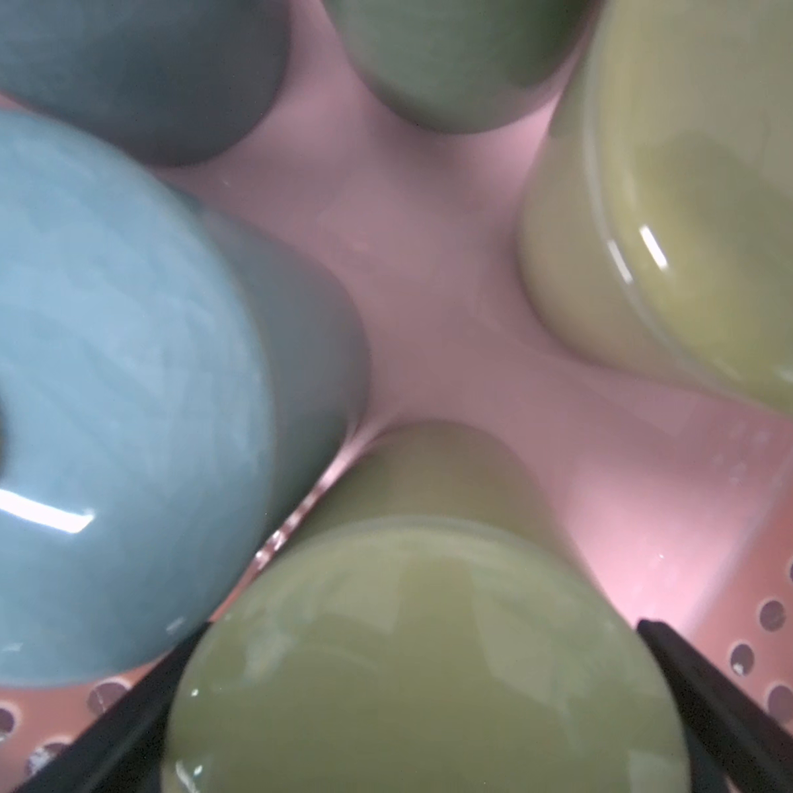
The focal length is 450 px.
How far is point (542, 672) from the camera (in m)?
0.06
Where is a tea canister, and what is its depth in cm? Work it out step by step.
Location: (86, 367)
Edges: (87, 135), (87, 679)
Size in the image = 679 − 135 = 544 px
Real size ≈ 7.3 cm
Distance = focal length × real size ÷ size in the image = 450 × 7.3 ÷ 544 = 6.0 cm
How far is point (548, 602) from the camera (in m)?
0.06
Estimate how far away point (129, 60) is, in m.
0.09
